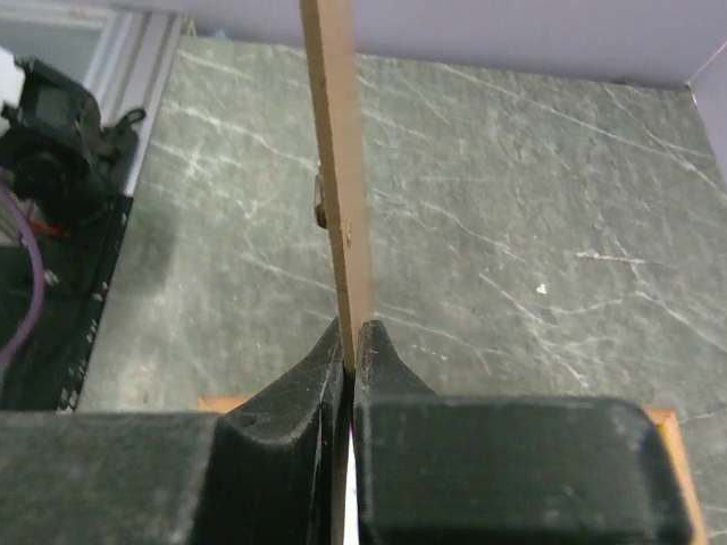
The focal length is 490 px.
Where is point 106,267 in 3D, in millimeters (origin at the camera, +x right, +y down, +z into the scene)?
(-247, -5, 480)

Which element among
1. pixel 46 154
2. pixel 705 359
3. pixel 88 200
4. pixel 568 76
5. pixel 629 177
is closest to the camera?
pixel 46 154

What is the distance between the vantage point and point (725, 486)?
44.6cm

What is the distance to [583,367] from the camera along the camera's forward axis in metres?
0.48

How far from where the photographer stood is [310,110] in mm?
593

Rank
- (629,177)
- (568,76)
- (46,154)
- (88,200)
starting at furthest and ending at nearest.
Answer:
(568,76)
(629,177)
(88,200)
(46,154)

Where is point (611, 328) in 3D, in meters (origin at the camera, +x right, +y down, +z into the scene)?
(0.260, 0.059, 0.505)

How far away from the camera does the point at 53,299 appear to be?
0.46 metres

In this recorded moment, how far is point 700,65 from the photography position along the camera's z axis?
0.67 metres

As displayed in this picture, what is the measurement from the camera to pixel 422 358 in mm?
473

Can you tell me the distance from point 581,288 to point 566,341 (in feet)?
0.22

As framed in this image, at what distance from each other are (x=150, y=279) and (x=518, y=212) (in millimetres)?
398

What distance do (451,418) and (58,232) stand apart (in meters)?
0.54

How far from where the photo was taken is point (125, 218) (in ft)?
1.66

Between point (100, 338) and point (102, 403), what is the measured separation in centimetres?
5.9

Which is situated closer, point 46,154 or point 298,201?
point 46,154

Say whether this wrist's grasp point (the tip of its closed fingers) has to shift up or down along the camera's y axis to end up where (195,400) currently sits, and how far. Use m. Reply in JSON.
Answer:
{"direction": "down", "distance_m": 0.094}

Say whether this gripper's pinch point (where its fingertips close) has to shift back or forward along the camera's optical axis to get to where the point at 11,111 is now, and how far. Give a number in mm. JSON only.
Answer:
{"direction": "forward", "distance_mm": 214}

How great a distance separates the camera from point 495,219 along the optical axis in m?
0.55

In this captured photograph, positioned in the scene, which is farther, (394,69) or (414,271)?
(394,69)

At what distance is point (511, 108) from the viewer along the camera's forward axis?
0.63m

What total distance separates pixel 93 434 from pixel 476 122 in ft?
2.08

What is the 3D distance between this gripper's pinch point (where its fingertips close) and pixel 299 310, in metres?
0.34

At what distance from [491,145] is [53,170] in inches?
17.98

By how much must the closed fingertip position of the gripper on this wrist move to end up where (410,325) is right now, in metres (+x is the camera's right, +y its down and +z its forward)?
(0.048, 0.034, 0.336)

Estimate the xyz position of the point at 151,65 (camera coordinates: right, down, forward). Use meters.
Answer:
(-0.255, -0.250, 0.597)

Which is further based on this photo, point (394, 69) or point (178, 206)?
point (394, 69)
